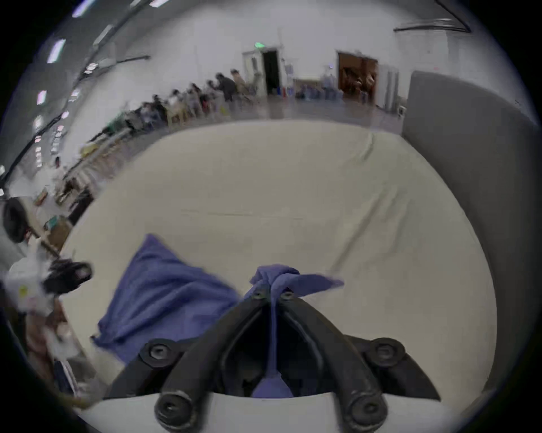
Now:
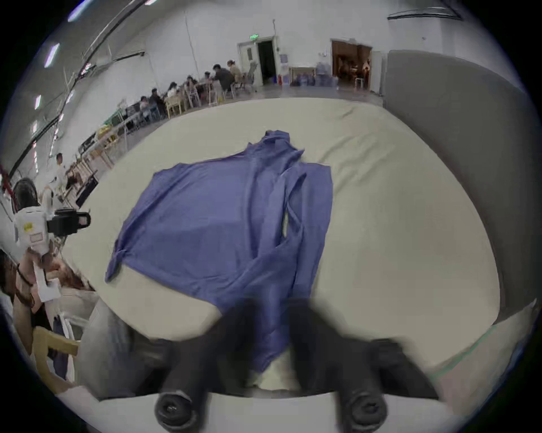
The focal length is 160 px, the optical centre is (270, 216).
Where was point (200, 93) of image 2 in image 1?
[202, 101]
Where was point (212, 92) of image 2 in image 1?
[215, 102]
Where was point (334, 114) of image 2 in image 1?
[352, 152]
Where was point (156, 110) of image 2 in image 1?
[157, 117]
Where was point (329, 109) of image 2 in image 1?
[345, 143]
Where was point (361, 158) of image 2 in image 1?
[392, 245]
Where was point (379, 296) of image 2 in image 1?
out of view
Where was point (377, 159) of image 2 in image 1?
[409, 246]
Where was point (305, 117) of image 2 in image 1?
[319, 158]
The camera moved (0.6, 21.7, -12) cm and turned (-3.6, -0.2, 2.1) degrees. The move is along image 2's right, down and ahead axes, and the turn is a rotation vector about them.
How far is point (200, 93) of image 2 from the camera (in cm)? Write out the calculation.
Same point in image 1: (202, 101)
Lens distortion: too large to triangulate
Estimated depth ≈ 399.2 cm
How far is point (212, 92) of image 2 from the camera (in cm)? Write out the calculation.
Same point in image 1: (215, 102)
Lens distortion: too large to triangulate
Estimated depth ≈ 382.3 cm
